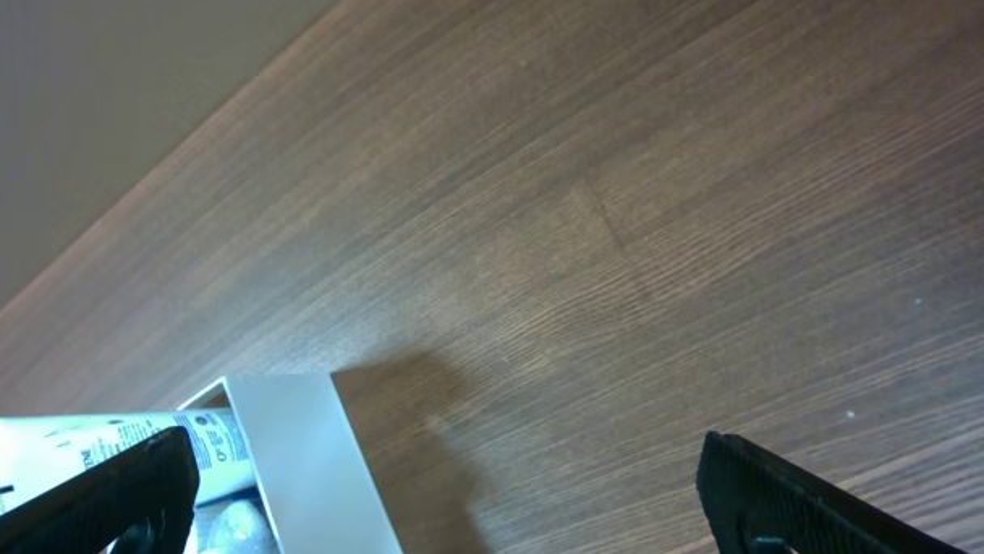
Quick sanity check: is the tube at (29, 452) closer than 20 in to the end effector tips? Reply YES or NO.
YES
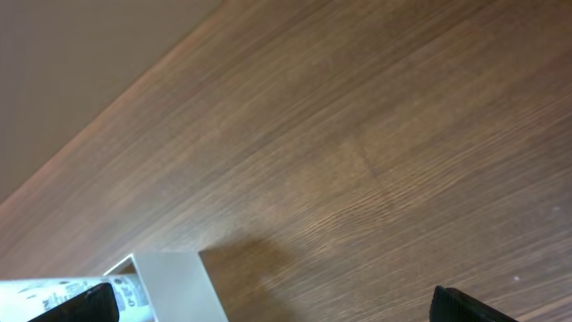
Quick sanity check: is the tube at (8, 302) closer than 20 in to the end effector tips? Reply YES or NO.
YES
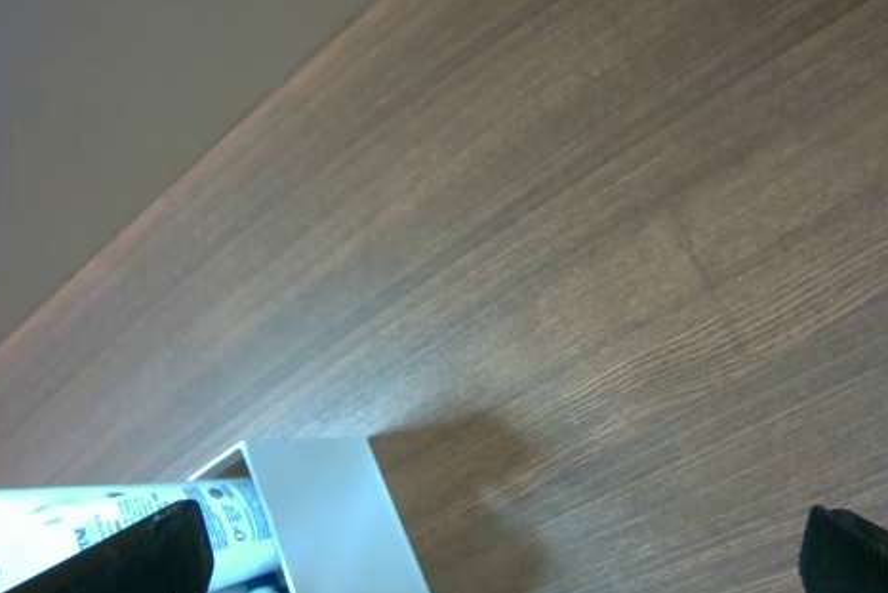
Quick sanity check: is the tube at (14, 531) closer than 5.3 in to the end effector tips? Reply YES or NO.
NO
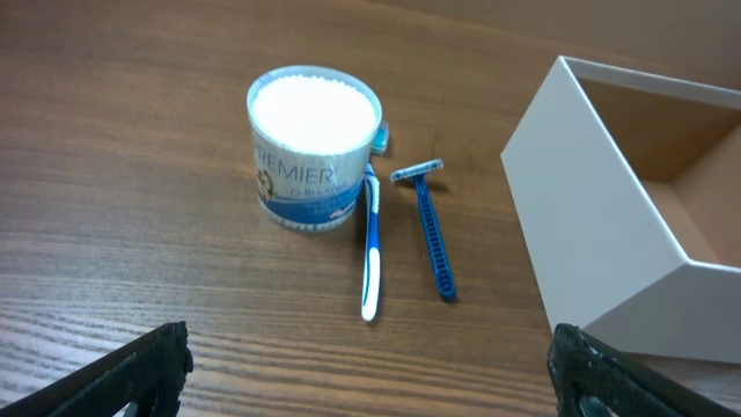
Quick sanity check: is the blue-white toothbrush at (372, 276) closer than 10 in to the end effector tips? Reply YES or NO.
YES
